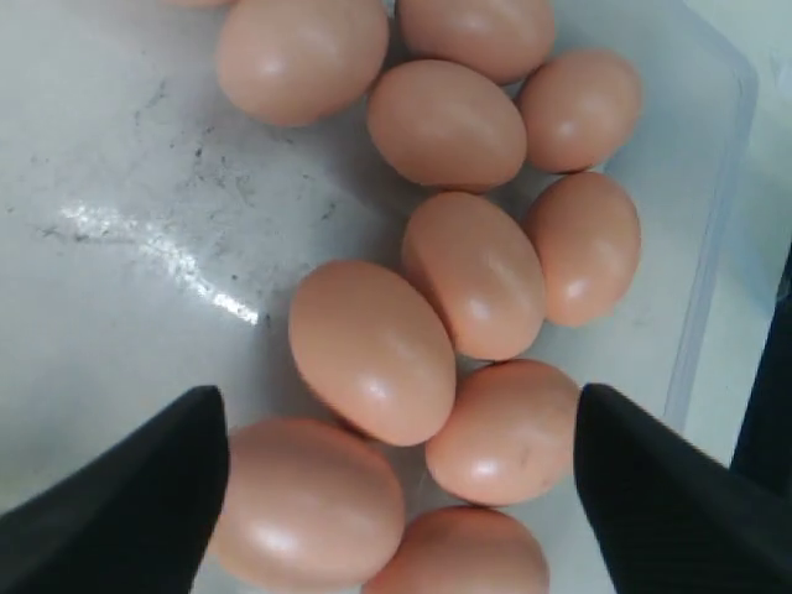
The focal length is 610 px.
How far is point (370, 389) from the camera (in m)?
0.160
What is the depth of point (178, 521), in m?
0.097
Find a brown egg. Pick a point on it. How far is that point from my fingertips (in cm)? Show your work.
Where the fingertips would meet: pixel (402, 431), depth ~ 12.0 cm
Brown egg: pixel (447, 129), depth ~ 19.0 cm
Forward = object depth - fingertip depth = 19.0 - 12.0 = 7.0 cm
Right of the fingertips ~ 1.5 cm
Down from the fingertips ~ -7.6 cm
Distance = sqrt(forward**2 + right**2 + down**2) = sqrt(7.0**2 + 1.5**2 + (-7.6)**2) = 10.4 cm
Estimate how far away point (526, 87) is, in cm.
22.1
